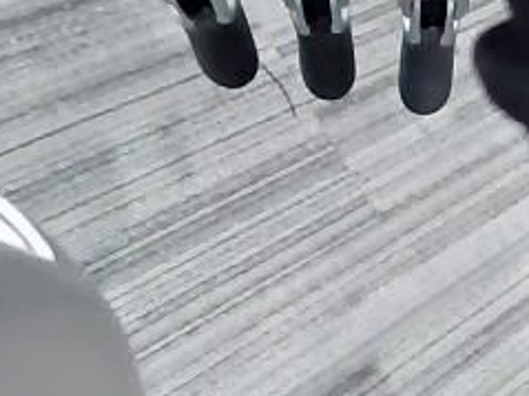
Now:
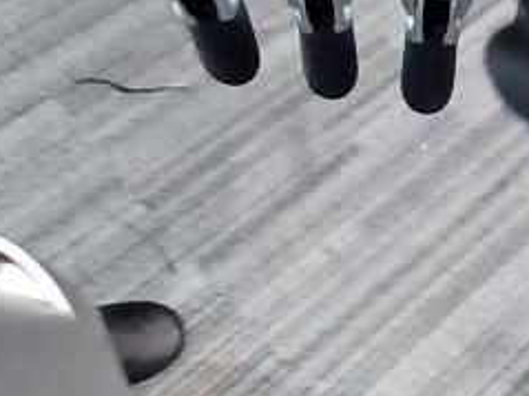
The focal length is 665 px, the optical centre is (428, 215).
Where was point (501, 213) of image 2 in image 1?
out of view
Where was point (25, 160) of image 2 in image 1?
out of view
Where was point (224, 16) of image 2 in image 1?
on the gripper
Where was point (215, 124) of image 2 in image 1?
out of view
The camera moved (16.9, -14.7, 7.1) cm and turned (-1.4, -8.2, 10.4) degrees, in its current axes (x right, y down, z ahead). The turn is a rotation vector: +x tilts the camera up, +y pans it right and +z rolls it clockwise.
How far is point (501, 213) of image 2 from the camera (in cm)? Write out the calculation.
Same point in image 1: out of view, so can't triangulate
Depth ~ 65.2 cm
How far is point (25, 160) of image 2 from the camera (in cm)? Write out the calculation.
Same point in image 1: out of view, so can't triangulate
Depth ~ 58.7 cm
